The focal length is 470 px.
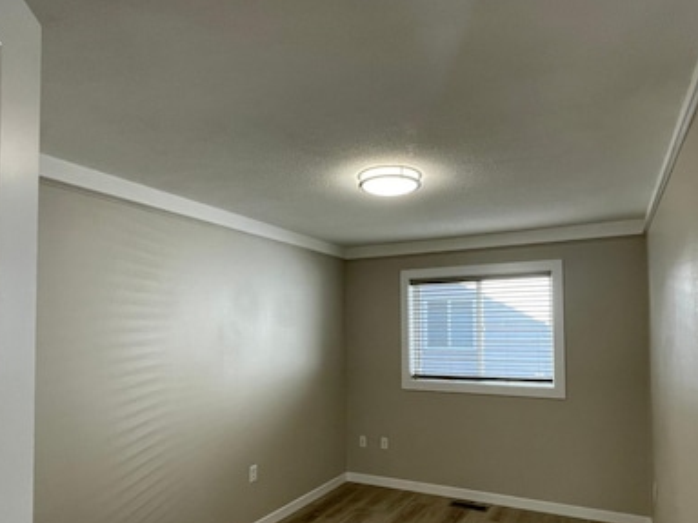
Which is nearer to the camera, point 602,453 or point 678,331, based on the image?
point 678,331

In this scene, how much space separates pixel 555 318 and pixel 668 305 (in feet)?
4.59

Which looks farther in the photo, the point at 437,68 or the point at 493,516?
the point at 493,516

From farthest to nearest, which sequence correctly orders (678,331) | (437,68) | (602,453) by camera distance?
(602,453) > (678,331) > (437,68)

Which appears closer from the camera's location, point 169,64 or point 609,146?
point 169,64

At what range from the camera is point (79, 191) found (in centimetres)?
255

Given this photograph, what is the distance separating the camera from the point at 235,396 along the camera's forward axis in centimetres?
335

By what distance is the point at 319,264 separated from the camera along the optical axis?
4.46 meters

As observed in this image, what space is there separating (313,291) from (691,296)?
306 centimetres

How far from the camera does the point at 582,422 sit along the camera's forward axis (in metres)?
3.55

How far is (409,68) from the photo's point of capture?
158cm

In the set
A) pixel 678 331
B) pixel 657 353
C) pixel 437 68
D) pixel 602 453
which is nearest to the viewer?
pixel 437 68

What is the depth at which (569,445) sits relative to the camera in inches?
140

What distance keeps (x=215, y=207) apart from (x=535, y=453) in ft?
10.3

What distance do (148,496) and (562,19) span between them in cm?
296

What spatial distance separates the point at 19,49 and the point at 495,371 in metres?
3.88

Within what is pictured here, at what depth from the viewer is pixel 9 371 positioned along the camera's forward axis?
2.48 ft

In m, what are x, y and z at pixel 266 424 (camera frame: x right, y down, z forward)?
(-0.64, 1.29, 3.61)

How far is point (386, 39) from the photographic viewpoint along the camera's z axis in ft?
4.73

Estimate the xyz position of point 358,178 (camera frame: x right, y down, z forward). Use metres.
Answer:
(0.06, -0.43, 2.61)

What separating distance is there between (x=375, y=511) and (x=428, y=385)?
1.18 metres

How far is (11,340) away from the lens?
2.53 ft

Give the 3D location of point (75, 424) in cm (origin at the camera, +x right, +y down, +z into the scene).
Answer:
(-137, 83, 235)
